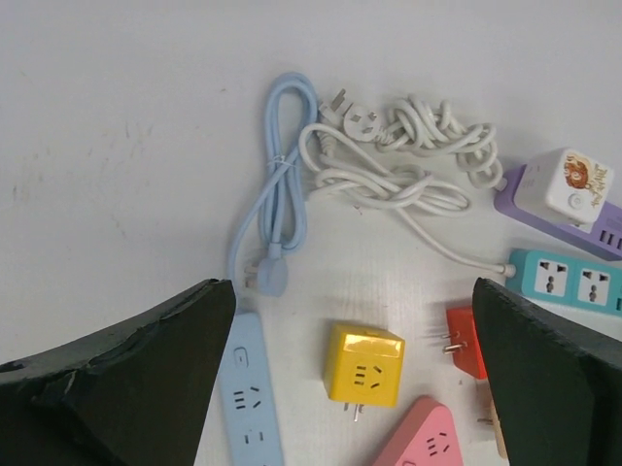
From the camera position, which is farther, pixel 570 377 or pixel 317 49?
pixel 317 49

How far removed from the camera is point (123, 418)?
85mm

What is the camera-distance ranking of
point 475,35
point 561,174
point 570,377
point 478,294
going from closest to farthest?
point 570,377, point 478,294, point 561,174, point 475,35

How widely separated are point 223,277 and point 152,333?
1.049ft

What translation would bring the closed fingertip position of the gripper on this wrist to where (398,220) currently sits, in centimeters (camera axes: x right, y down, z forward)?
(7.8, -3.2, 27.8)

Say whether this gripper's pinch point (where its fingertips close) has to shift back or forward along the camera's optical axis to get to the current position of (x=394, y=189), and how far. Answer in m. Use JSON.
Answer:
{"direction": "forward", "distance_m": 0.241}

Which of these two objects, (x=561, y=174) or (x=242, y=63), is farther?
(x=242, y=63)

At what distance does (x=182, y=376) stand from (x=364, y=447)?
350 millimetres

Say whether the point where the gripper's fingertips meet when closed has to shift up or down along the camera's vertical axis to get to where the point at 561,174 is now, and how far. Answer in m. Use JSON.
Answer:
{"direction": "up", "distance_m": 0.071}

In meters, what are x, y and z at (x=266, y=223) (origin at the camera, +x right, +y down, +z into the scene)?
(-0.043, -0.009, 0.403)

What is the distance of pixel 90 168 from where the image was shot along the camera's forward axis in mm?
417

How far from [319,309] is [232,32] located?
0.294 m

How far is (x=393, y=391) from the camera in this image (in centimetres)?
35.3

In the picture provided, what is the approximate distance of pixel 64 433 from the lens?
0.227 feet

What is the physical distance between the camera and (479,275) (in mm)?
426

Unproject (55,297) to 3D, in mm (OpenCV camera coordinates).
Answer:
(-233, 59, 403)

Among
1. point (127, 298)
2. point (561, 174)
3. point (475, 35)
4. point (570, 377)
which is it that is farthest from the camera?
point (475, 35)

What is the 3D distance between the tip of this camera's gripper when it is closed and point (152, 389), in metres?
0.072

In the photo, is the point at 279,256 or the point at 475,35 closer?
the point at 279,256

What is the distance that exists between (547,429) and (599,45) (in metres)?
0.540

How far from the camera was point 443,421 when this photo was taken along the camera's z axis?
380mm

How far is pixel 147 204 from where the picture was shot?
1.363 ft

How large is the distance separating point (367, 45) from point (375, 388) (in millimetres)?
345

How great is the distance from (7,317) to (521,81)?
565 mm

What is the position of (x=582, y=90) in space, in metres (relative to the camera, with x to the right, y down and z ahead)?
(0.310, -0.164, 0.452)

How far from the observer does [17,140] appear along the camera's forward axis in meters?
0.416

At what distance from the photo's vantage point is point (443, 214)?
0.402 m
